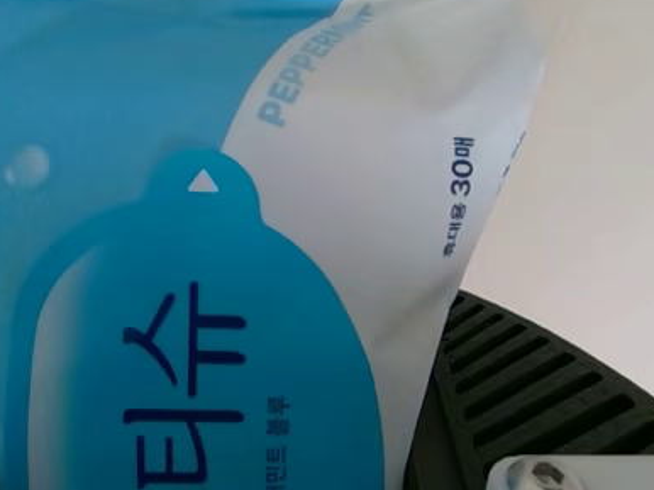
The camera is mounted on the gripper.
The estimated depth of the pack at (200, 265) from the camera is 3.0 inches.
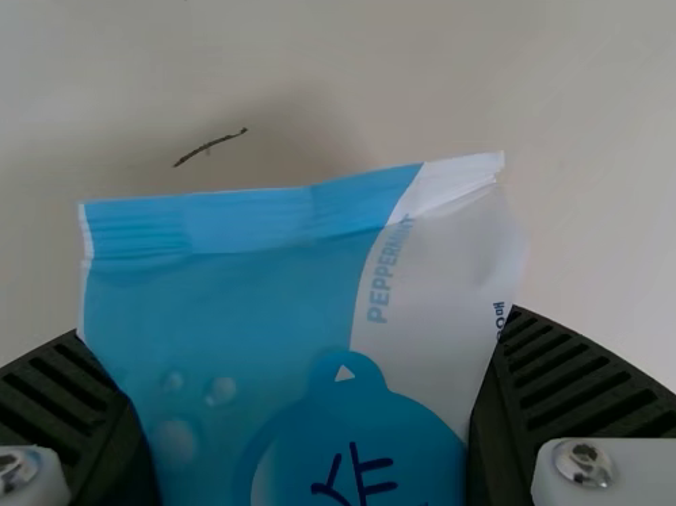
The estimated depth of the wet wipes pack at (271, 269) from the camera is 3.8 inches.
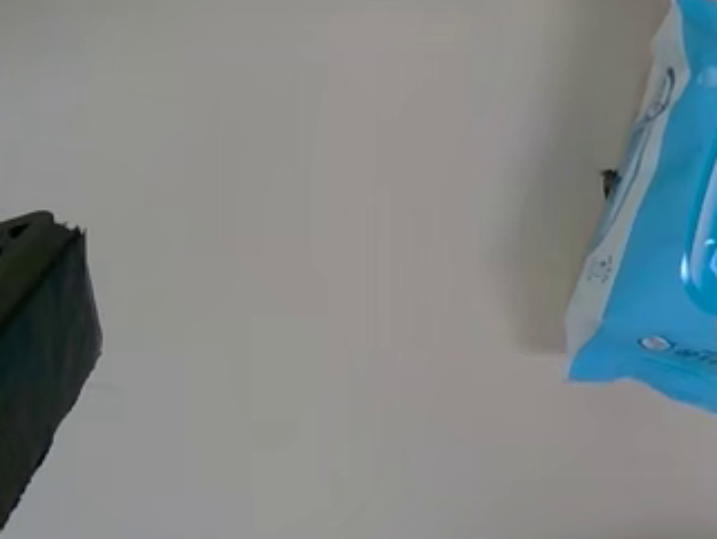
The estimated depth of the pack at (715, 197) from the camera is 10.8 inches.
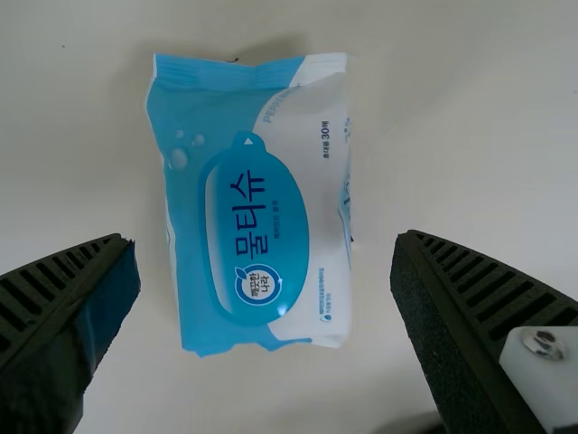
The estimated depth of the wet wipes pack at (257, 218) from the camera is 5.2 inches.
